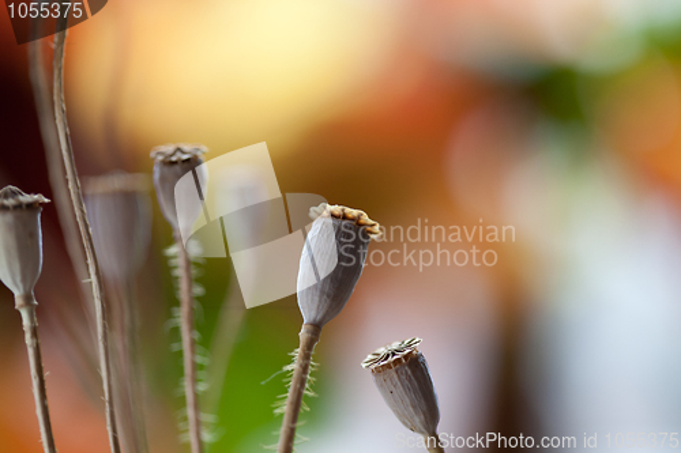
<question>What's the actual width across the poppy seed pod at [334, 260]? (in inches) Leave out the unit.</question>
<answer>0.4</answer>
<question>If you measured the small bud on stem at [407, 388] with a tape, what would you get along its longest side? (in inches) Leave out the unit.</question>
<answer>0.7</answer>
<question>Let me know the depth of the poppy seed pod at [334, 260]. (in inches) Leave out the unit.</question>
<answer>4.1</answer>
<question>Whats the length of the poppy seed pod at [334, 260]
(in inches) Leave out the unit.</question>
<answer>0.7</answer>
